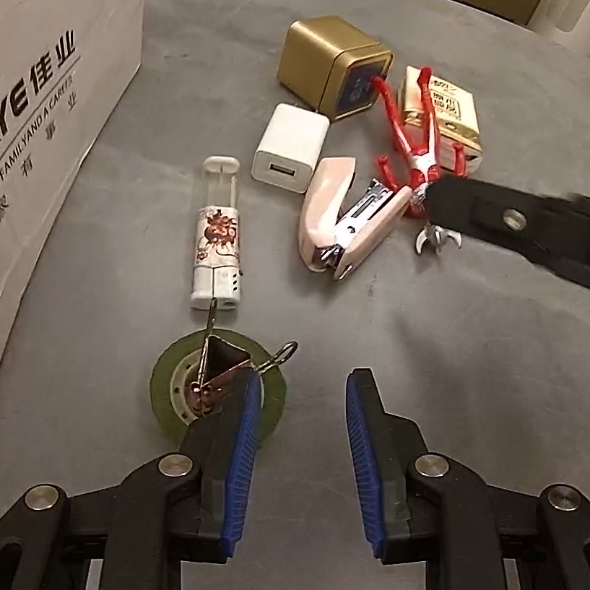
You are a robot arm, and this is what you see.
If the camera pans right, does the tissue pack at (x=445, y=112) leave the frame earlier or later than whatever is at the centre right now? Return JSON.
Answer:
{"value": "later"}
If this photo were mirrored left-to-right, would the white charger at (x=291, y=149) then appear to the right of the tissue pack at (x=445, y=112)? Return JSON.
Answer:
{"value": "yes"}
Is it correct to say that the green tape roll at (x=175, y=397) sits nearer to the camera than the tissue pack at (x=445, y=112)? Return JSON.
Answer:
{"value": "yes"}
Seen from in front of a backlit sign showing this photo, does the pink stapler at (x=347, y=217) appear to the left or right of the small white tube at (x=219, y=239)? Return JSON.
Answer:
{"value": "right"}
Suppose the green tape roll at (x=175, y=397) is dragged straight away from the pink stapler at (x=347, y=217). Which way does it move in the camera's view, left or right? Return JSON.
Answer:
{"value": "left"}
